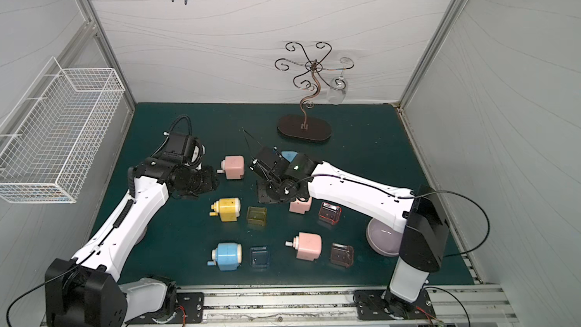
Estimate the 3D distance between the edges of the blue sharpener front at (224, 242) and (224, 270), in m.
0.07
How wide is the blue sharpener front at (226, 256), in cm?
8.4
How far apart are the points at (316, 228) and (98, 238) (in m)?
0.65
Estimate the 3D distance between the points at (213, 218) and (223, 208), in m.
0.08
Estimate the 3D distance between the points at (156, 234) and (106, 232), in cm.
46.5
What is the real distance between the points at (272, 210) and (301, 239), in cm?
15.4
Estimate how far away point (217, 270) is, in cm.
80.0
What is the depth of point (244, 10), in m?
0.94
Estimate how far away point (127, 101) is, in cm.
121.0
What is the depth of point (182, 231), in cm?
87.9
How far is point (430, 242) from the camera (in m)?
0.45
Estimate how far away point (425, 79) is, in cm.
112.5
